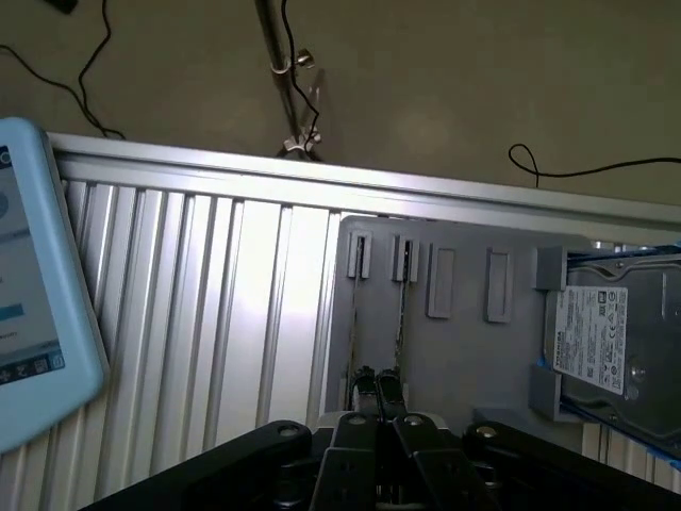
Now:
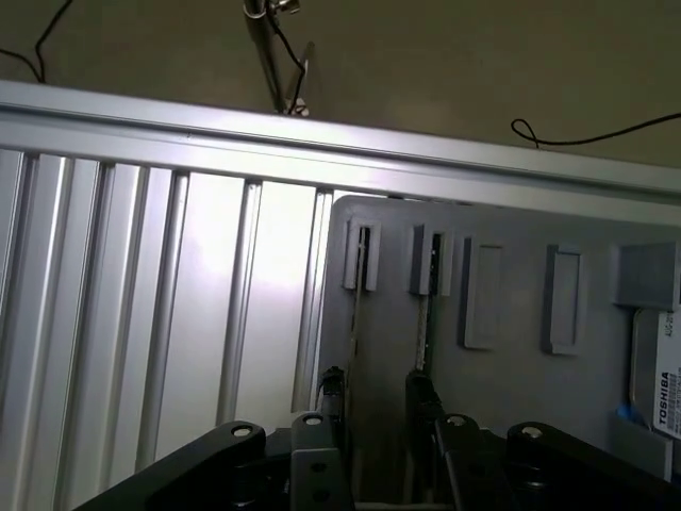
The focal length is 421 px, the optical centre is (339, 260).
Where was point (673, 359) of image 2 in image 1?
[563, 322]
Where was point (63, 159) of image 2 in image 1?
[160, 192]
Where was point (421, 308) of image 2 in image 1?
[399, 290]
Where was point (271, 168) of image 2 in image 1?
[299, 197]
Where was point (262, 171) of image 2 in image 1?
[293, 200]
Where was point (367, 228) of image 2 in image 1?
[363, 237]
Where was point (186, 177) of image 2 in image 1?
[242, 203]
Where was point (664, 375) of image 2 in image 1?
[559, 333]
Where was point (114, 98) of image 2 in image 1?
[194, 151]
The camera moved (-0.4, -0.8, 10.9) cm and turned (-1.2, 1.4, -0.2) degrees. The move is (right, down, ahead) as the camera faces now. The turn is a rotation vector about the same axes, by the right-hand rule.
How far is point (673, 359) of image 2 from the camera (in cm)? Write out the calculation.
Same point in image 1: (563, 322)
Lens distortion: small
Corrected for the turn = (563, 322) rotated by (1.2, -1.4, 0.2) degrees = (549, 313)
Parallax in x = 549 − 673 = -124 px
Pixels from centre = 549 − 339 = 210 px
Depth = (focal length × move right − pixels from centre × move ahead) ÷ parallax = (421 × (-0.4) − 210 × 10.9) ÷ (-124) = (-168.4 − 2289) ÷ (-124) = -2457.4 ÷ (-124) = 19.8 cm
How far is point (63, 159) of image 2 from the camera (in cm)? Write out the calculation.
Same point in image 1: (160, 192)
Lens distortion: small
Corrected for the turn = (160, 192) rotated by (1.2, -1.4, 0.2) degrees = (147, 181)
Parallax in x = 147 − 63 = 84 px
Pixels from centre = 147 − 339 = -192 px
Depth = (focal length × move right − pixels from centre × move ahead) ÷ parallax = (421 × (-0.4) − (-192) × 10.9) ÷ 84 = (-168.4 − (-2092.8)) ÷ 84 = 1924.4 ÷ 84 = 22.9 cm
